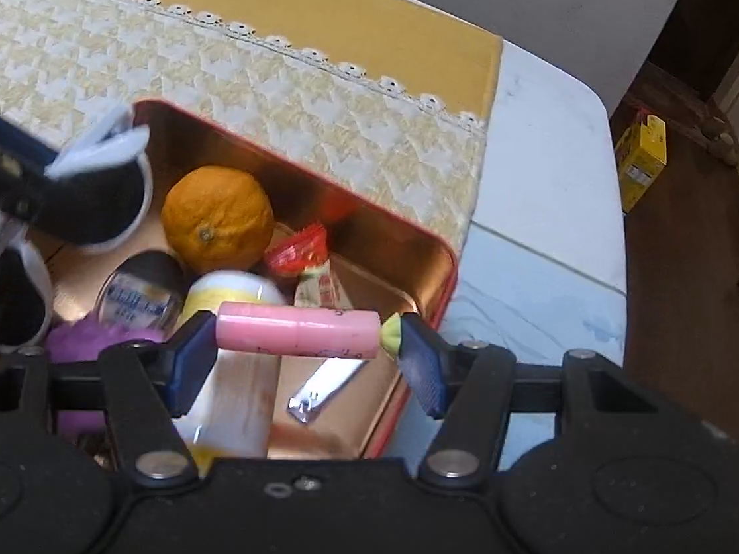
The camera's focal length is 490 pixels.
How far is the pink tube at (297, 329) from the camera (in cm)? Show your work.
True size: about 1.4 cm
Edges: (296, 355), (299, 308)
Size in the image = sqrt((299 - 296)^2 + (355 - 308)^2) = 47 px
Distance = focal length * true size / size in the image = 490 * 1.4 / 47 = 14.6 cm
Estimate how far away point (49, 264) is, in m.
0.240
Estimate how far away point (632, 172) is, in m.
1.232
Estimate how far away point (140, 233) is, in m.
0.262
